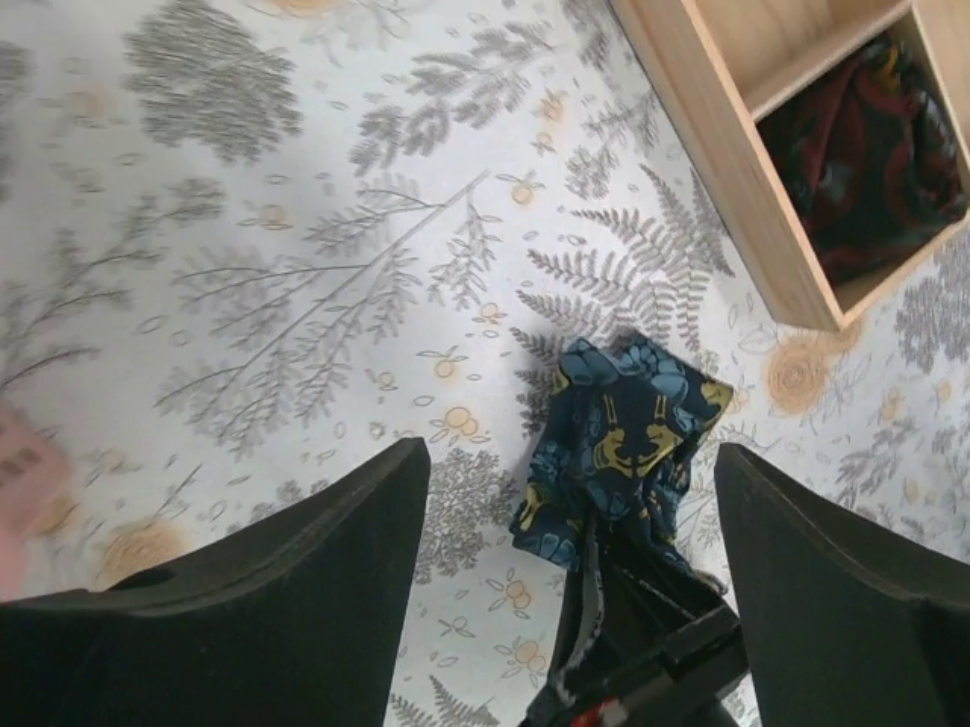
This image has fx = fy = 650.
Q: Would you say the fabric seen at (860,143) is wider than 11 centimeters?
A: Nope
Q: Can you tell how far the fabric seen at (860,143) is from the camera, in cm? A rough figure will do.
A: 29 centimeters
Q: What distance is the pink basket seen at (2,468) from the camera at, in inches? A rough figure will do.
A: 8 inches
